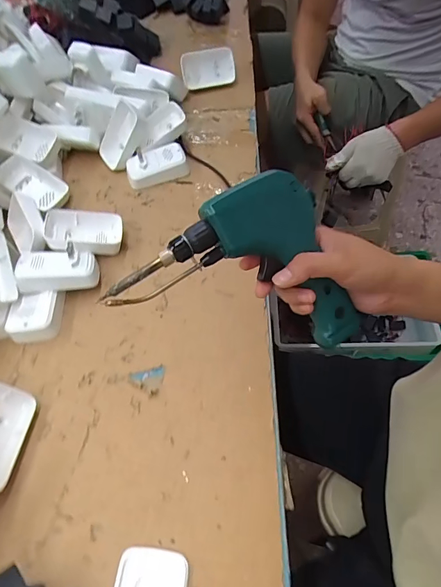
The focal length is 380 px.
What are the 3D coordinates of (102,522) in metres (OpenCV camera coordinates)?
(-0.107, 0.209, 0.342)

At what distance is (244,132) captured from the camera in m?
0.646

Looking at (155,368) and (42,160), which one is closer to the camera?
(155,368)

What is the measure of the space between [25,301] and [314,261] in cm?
34.7

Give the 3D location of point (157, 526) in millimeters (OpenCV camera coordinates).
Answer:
(-56, 209, 336)

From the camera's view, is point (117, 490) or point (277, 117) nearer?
point (117, 490)

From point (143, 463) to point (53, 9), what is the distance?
2.564ft

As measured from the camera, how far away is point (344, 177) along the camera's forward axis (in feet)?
2.768

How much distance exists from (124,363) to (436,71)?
1.016 m

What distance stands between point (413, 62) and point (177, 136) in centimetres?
65.5

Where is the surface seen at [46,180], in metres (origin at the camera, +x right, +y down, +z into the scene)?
(-0.260, -0.169, 0.590)

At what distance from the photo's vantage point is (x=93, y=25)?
734 mm

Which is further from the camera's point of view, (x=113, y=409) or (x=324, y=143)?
(x=324, y=143)

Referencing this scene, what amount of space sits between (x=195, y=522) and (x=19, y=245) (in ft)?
1.409

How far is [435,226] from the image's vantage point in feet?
4.879

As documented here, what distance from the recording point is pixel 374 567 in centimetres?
45.4

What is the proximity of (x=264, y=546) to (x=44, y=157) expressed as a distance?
1.925ft

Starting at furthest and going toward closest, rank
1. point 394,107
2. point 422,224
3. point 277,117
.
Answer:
1. point 422,224
2. point 394,107
3. point 277,117

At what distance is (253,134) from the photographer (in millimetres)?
635

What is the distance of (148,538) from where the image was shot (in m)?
0.332

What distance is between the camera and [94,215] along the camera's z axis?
1.730 ft

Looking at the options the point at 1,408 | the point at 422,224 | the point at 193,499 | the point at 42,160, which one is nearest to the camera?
the point at 193,499

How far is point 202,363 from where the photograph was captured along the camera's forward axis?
430 millimetres
